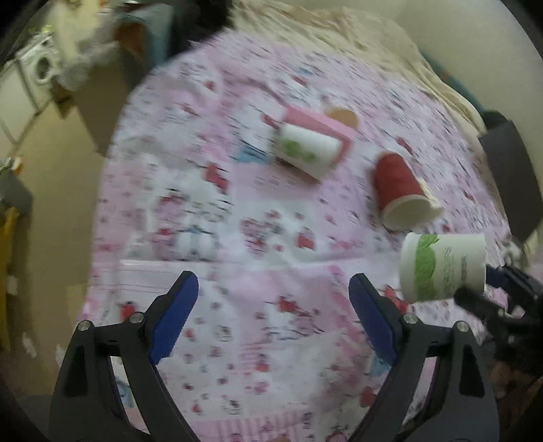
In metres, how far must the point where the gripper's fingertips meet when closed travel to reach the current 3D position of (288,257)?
0.122

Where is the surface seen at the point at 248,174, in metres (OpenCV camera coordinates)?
(-0.033, -0.061, 0.290)

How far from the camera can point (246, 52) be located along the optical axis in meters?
0.446

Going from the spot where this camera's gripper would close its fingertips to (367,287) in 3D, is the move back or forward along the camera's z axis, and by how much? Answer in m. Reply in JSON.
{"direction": "back", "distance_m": 0.034}

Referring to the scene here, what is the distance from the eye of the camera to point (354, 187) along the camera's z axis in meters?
0.325

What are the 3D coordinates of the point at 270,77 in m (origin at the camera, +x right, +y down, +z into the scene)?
(-0.005, -0.321, 0.403)

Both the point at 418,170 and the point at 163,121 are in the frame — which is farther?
the point at 418,170

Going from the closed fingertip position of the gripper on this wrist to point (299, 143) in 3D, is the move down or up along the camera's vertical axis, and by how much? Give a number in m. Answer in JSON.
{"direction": "up", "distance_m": 0.134}

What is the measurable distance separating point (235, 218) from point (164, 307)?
0.182m

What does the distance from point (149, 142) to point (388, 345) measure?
0.345m

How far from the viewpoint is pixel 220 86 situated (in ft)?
1.190

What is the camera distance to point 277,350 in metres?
0.191

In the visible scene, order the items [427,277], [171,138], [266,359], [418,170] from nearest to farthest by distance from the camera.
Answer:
[427,277] < [266,359] < [171,138] < [418,170]

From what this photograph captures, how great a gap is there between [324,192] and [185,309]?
0.851 feet

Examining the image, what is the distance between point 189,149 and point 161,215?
10.6cm

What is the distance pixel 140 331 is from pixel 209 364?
0.466ft

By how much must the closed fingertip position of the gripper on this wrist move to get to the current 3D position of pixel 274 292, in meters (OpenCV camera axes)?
(0.002, 0.049, 0.095)

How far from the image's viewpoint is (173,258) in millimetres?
209

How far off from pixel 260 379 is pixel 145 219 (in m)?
0.221

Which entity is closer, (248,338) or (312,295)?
(248,338)

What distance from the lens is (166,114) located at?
0.290m

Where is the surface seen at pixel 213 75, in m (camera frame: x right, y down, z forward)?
(-0.124, -0.298, 0.353)

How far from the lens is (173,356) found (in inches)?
6.15

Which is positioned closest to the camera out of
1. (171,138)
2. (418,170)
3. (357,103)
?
(171,138)

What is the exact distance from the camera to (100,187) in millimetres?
234

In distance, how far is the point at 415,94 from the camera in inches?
25.31
